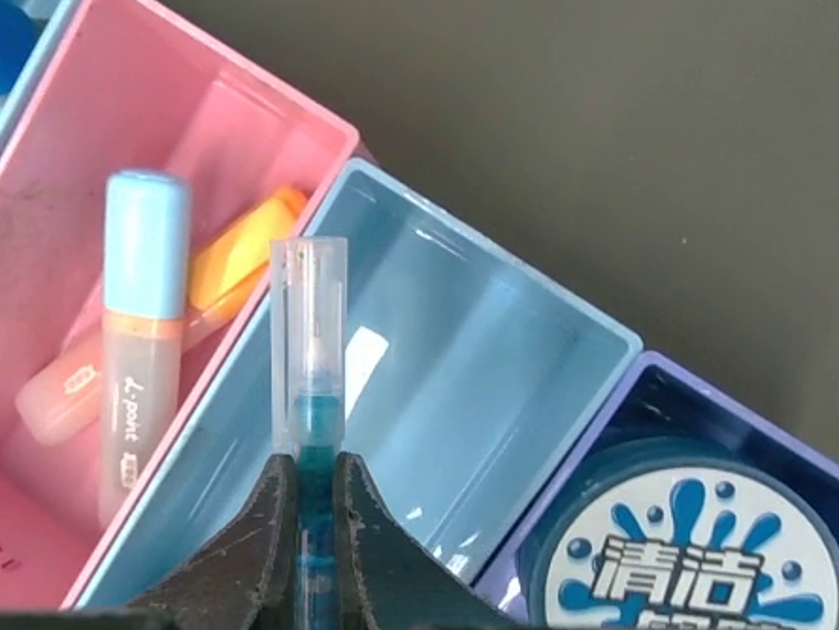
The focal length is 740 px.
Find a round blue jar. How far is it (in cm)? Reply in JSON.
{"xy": [668, 532], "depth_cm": 15.2}
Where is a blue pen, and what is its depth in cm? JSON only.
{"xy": [308, 268], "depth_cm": 13.6}
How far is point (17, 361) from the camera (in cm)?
23.4
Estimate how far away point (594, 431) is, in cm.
15.4
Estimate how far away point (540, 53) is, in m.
0.22
